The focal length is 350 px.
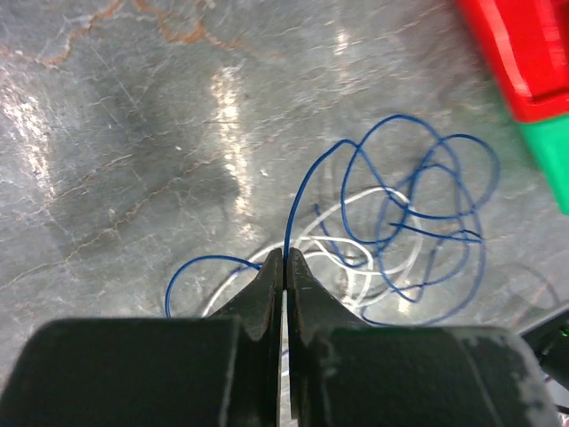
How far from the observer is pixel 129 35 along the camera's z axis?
12.5 cm

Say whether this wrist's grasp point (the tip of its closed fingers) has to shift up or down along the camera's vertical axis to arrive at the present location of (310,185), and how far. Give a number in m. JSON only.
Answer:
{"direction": "up", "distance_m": 0.034}

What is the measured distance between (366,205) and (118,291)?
0.467ft

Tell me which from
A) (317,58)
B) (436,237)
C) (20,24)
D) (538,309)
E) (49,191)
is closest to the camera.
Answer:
(20,24)

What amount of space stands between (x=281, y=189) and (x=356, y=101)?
59mm

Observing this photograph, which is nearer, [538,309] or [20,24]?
[20,24]

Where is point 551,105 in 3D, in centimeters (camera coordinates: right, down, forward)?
(13.7, -5.7, 18.0)

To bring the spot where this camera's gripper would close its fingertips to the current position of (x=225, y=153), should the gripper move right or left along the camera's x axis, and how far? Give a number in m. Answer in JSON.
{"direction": "left", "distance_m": 0.028}

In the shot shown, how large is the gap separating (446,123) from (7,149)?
21.7 cm

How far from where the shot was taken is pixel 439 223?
0.248 m

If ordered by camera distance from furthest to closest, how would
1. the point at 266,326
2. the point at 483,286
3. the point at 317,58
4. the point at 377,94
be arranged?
the point at 483,286
the point at 377,94
the point at 317,58
the point at 266,326

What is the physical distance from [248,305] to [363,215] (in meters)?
0.139

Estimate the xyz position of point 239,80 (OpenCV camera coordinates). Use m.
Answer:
(-0.021, -0.057, 0.148)

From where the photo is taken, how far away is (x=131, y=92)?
0.436 feet

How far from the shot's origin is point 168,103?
0.140 m

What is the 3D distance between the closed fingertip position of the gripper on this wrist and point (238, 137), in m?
0.059

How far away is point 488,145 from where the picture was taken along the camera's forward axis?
0.771 ft

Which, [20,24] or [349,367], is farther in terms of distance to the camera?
[20,24]

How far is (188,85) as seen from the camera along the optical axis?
14.1 cm

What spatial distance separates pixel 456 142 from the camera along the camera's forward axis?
22.1 cm

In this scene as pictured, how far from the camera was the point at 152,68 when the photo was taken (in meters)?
0.132

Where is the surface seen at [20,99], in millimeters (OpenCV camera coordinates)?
(-94, -40, 119)

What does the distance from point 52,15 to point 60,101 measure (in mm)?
28

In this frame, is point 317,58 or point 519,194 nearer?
point 317,58

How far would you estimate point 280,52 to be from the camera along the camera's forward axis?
0.494 ft

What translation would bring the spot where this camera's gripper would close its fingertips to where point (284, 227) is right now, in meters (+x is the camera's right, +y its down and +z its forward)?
(-0.001, -0.012, 0.041)
